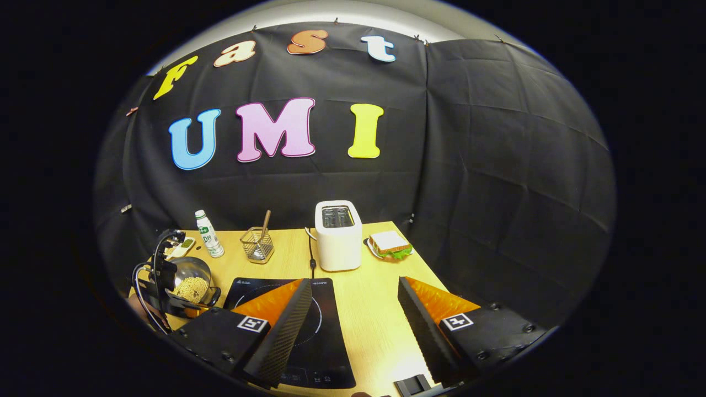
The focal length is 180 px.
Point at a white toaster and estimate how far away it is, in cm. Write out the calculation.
Location: (337, 219)
Edge pixels: (317, 237), (362, 233)
Apparent size = sqrt((362 - 317)**2 + (237 - 233)**2) = 45 px
Physical size ~ 11.9 cm
Distance from the camera = focal length * physical size / apparent size = 180 * 11.9 / 45 = 47.6 cm
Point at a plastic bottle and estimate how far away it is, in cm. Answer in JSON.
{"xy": [212, 243], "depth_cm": 47.3}
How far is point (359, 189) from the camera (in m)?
0.915
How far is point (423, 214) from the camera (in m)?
1.013
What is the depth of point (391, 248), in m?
0.525
